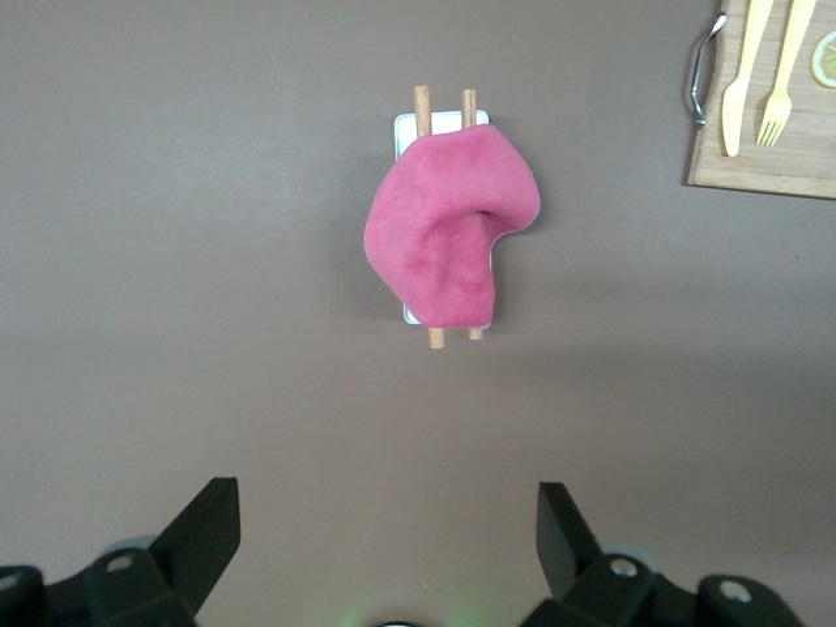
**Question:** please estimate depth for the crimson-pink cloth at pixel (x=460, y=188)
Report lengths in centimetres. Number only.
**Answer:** 46.7

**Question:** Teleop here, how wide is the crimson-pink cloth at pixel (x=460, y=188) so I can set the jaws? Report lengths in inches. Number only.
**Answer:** 5.2

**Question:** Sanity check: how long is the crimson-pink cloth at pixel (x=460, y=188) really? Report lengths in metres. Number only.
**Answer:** 0.192

